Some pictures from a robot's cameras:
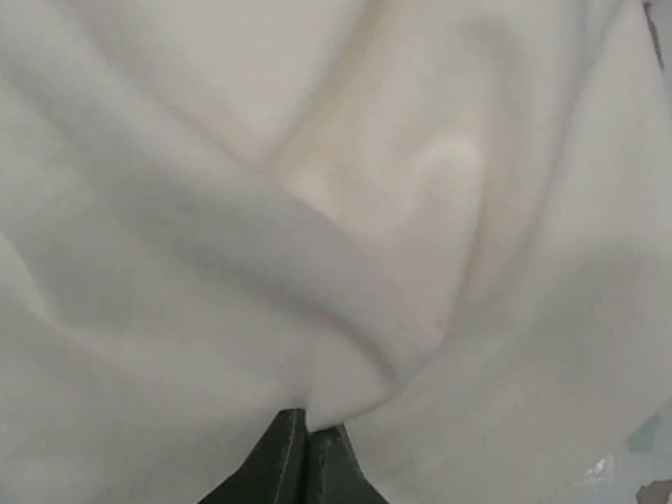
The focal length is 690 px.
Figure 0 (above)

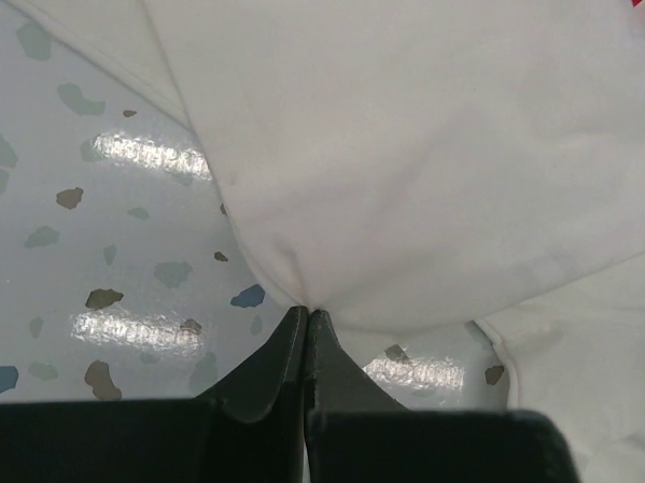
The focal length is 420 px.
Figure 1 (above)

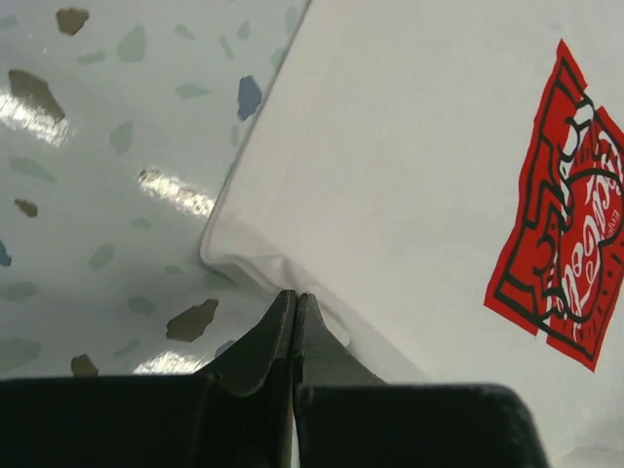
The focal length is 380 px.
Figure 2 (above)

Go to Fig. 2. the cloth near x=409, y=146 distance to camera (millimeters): 237
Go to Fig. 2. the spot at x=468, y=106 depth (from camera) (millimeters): 266
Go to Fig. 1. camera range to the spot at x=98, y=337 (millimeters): 179
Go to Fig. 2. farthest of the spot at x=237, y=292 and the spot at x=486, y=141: spot at x=486, y=141
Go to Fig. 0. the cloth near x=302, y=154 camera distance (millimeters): 144
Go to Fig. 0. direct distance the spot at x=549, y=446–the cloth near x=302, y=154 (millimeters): 87
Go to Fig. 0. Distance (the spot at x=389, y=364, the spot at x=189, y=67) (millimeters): 71
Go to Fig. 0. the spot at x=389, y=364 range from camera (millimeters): 139
